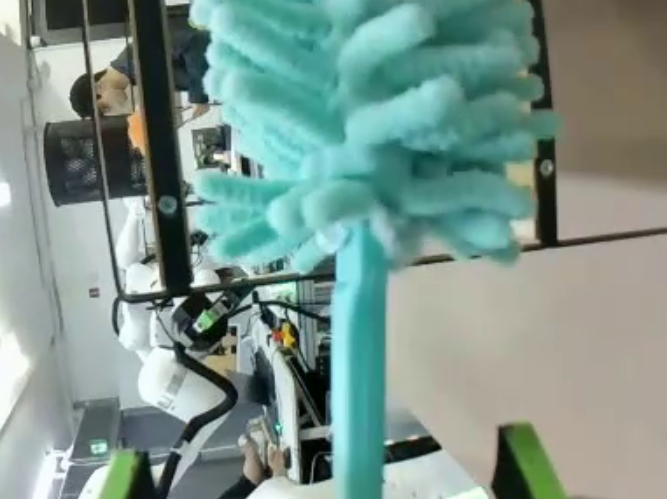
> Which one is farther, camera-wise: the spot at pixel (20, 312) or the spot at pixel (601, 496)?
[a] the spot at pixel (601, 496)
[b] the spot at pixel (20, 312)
[b]
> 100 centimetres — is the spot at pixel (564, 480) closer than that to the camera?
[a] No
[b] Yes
[b]
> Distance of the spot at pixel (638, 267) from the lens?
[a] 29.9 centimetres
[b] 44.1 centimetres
[b]
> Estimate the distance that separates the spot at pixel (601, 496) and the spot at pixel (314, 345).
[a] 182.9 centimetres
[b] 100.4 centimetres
[a]
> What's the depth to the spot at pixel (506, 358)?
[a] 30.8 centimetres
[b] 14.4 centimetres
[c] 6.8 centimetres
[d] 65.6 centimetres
[d]
